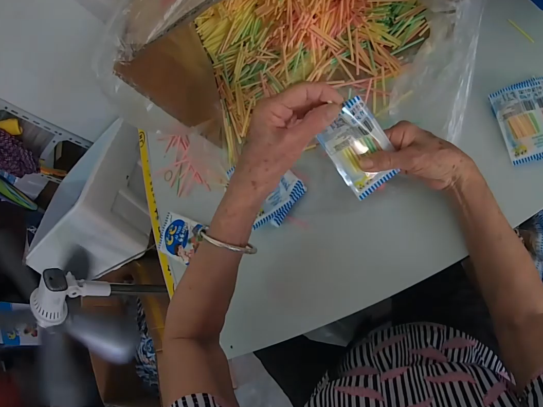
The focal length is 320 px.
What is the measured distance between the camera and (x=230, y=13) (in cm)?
48.5

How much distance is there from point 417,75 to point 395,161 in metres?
0.151

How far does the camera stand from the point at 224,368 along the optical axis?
324 millimetres

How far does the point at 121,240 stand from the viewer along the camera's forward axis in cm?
74.7

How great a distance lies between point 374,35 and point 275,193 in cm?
27.8

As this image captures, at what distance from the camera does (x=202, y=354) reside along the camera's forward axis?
302 mm

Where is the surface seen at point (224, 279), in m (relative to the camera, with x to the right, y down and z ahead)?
(-0.049, 0.078, 0.316)

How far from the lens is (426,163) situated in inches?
11.19

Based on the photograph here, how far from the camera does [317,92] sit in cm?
27.1

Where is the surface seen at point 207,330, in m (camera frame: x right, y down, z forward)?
(-0.076, 0.141, 0.330)

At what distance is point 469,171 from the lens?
0.913 feet

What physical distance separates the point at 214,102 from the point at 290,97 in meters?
0.232

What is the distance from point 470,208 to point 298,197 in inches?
8.65

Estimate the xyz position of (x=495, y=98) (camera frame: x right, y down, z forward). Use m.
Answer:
(0.286, -0.137, 0.316)

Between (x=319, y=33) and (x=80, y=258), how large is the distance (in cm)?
72.2

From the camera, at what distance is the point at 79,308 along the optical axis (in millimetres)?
930

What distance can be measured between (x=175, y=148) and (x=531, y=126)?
0.572m

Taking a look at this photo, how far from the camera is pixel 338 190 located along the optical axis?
399 mm
